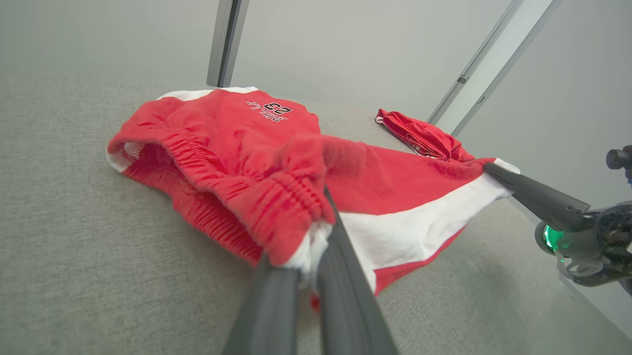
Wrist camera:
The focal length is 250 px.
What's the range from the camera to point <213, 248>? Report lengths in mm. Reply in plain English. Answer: From the lens, point <213, 248> is about 180mm away.
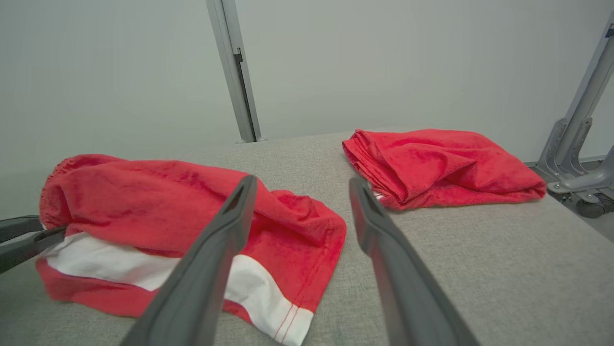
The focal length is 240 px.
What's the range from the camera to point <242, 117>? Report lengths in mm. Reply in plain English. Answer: From the lens, point <242, 117> is about 720mm away.
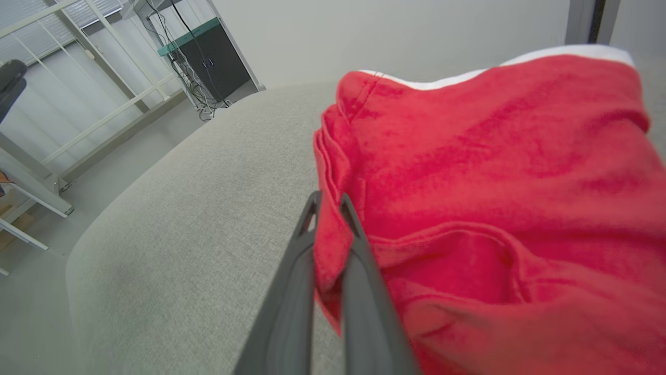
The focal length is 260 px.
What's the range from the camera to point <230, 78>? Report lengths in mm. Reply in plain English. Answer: From the lens, point <230, 78> is about 1908mm away.
